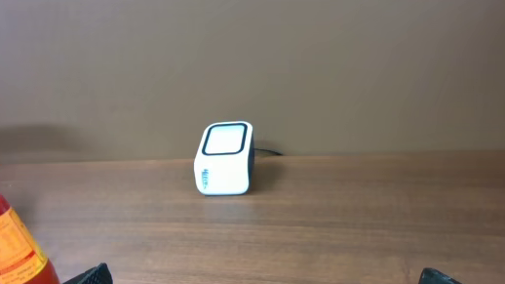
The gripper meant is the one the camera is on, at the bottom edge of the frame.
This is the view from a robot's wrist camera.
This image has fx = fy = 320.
1. Nearest to the fingers out of the bottle and the white barcode scanner?
The bottle
